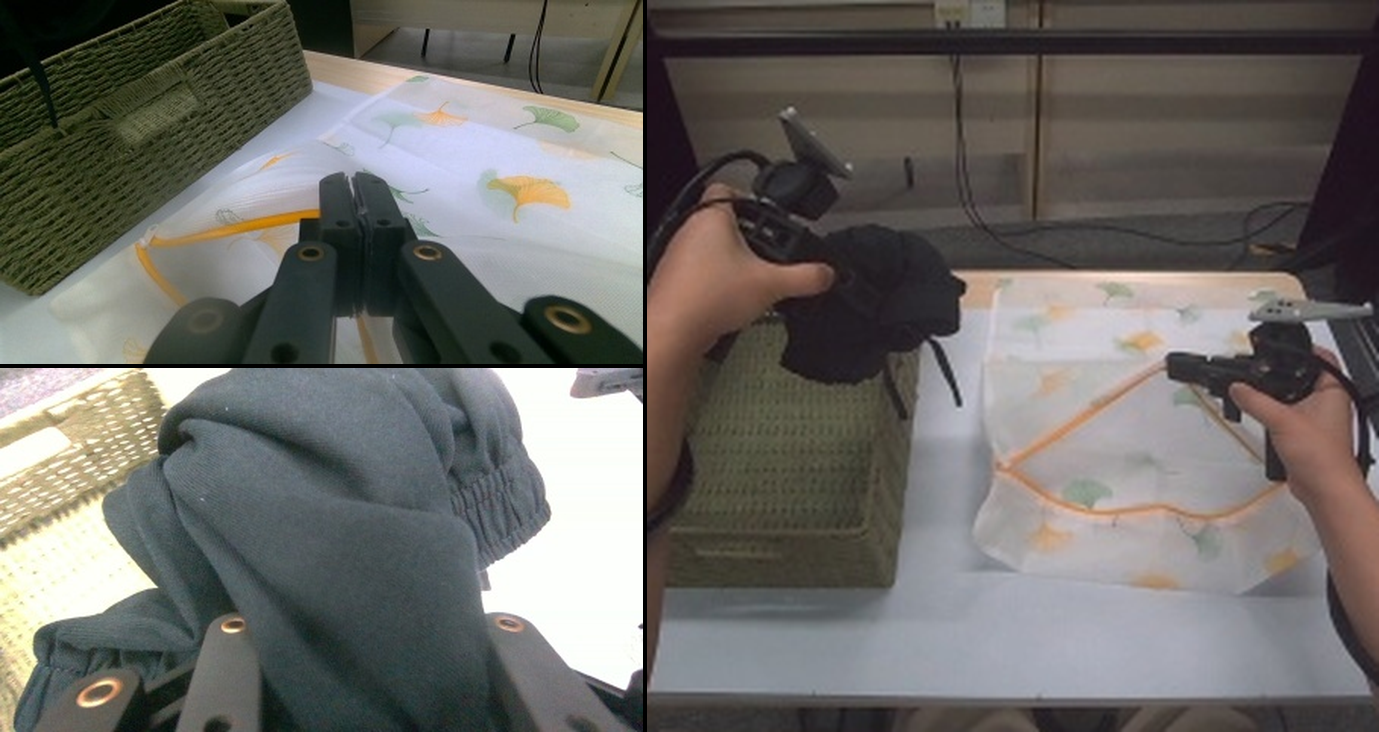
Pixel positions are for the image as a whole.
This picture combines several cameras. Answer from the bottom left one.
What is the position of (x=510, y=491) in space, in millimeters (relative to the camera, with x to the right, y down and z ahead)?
(92, -28, 158)

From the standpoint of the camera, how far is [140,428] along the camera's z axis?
29.9 centimetres

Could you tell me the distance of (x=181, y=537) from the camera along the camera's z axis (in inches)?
3.46

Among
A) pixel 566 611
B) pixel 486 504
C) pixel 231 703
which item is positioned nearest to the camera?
pixel 231 703

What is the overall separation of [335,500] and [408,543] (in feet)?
0.06

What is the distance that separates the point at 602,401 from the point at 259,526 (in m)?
0.60

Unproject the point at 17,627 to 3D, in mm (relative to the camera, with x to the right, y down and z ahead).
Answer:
(-279, 73, 300)

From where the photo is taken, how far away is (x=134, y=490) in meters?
0.09

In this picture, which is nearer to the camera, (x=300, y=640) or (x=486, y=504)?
(x=300, y=640)

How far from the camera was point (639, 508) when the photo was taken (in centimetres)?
43.1

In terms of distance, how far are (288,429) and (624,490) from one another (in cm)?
54.6

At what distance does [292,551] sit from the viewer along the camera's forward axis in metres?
0.07

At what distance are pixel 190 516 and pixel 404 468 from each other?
5.4cm

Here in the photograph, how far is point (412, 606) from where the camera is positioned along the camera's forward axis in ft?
0.21

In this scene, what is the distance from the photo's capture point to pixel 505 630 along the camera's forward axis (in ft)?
0.24

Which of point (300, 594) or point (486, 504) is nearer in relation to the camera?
point (300, 594)

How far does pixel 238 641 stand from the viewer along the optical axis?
2.76 inches

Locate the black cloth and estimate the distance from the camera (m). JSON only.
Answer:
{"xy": [342, 520], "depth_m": 0.069}
